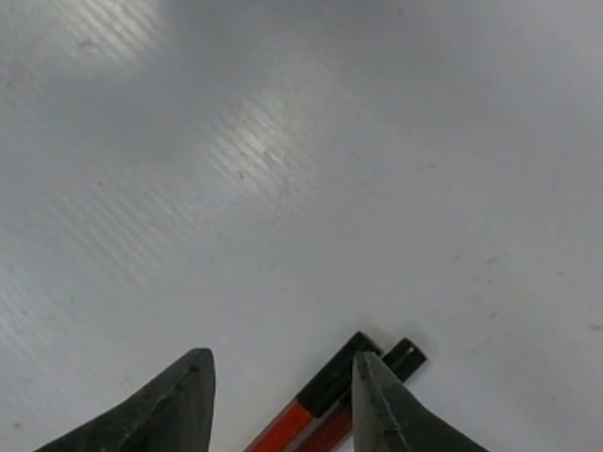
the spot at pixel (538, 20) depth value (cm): 27
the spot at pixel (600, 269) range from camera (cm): 27
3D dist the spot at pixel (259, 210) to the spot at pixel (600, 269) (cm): 14
